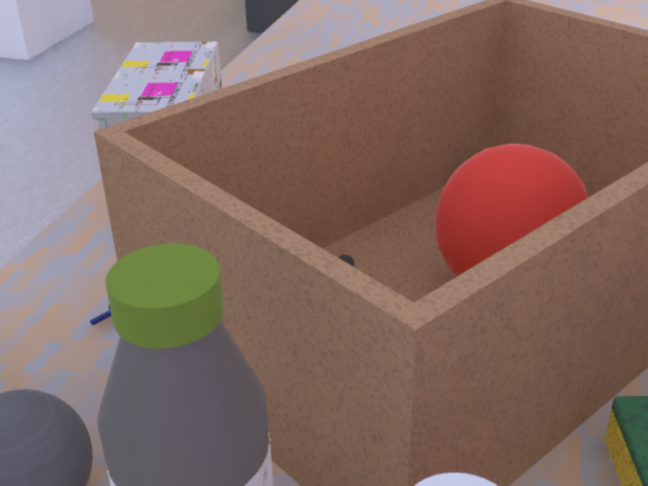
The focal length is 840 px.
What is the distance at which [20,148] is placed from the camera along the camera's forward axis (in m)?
2.072

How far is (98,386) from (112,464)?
18.7cm

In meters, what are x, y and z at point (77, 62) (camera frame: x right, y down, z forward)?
(-0.755, -0.553, 2.573)

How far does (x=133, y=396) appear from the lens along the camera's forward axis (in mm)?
225

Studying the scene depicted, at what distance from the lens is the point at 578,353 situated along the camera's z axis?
0.353 meters

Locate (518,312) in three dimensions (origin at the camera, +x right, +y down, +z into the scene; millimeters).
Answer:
(70, 25, 301)

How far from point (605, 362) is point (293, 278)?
16.3cm

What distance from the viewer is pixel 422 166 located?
550 millimetres

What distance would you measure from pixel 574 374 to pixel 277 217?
0.624 ft

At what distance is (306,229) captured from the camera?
49.6cm

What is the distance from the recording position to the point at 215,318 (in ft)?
0.730

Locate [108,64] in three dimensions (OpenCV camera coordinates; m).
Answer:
(-0.653, -0.543, 2.553)

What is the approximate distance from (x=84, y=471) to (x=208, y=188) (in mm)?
122

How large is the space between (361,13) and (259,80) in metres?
0.511

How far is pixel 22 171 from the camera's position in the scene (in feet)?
6.452

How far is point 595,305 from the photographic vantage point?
0.345 metres

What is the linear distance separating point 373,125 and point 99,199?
0.202 metres

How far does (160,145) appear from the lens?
15.80 inches
